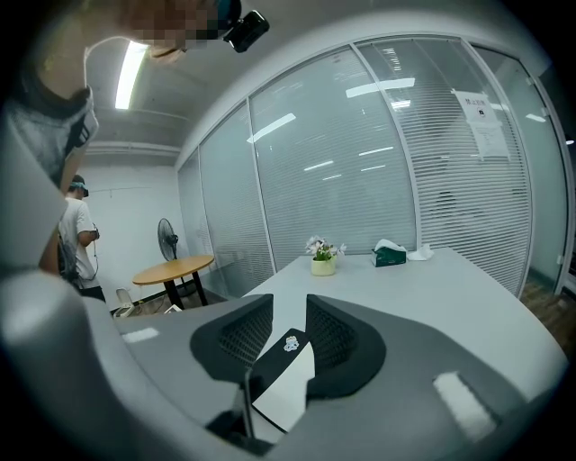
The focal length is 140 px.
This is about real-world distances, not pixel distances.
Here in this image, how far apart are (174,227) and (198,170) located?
1.29m

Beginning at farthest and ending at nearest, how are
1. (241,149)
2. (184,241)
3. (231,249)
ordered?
(184,241)
(231,249)
(241,149)

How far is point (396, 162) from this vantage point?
61.7cm

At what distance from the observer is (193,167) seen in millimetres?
1736

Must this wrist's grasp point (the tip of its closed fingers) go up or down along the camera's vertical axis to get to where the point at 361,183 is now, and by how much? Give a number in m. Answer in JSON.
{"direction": "up", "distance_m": 0.318}

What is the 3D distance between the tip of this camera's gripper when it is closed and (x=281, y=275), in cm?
65.9

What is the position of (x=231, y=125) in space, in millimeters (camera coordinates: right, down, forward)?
(-641, -1109, 1210)

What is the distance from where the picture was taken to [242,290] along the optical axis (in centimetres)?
153.6

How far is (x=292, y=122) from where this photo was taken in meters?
0.88

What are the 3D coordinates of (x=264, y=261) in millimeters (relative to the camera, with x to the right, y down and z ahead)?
(-248, 321, 1239)

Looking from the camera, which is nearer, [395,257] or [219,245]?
[395,257]

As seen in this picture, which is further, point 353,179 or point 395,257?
point 353,179

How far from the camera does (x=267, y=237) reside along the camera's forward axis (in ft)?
3.81

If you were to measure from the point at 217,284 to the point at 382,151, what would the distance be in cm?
247.1

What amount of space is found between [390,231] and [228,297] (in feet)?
6.94

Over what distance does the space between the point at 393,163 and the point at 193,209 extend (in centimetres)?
249.7

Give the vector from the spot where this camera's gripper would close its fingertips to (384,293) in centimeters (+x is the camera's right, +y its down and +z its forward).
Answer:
(32.6, 17.0, 27.3)

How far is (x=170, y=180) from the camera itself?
6.921ft

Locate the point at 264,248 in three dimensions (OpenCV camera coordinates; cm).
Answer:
(-23.9, 18.8, 121.0)

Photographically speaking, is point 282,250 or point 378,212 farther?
point 282,250

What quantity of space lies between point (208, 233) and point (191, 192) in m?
0.80

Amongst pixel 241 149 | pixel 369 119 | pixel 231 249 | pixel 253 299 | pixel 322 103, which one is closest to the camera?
pixel 253 299

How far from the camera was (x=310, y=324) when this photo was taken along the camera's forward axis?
0.316 feet

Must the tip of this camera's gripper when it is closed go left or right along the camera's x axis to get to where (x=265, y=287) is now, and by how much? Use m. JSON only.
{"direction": "left", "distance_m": 0.114}

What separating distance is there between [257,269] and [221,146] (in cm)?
143.0

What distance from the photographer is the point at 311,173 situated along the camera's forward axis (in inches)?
34.95

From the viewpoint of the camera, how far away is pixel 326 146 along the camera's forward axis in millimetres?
805
